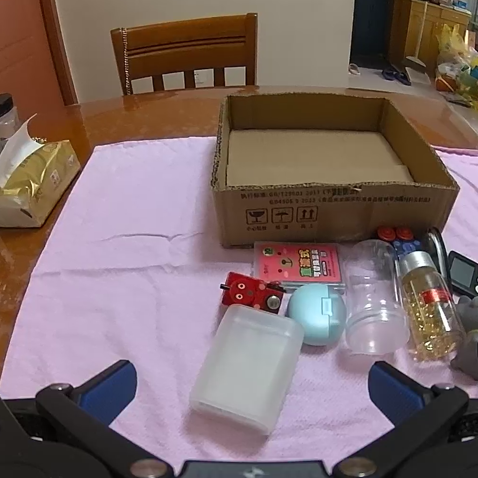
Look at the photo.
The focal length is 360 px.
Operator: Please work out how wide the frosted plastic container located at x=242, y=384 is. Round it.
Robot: 6 cm
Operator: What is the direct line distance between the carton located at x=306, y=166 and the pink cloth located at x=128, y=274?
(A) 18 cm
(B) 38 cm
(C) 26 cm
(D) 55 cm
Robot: (C)
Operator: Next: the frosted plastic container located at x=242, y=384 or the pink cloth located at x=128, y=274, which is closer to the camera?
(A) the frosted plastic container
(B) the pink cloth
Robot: (A)
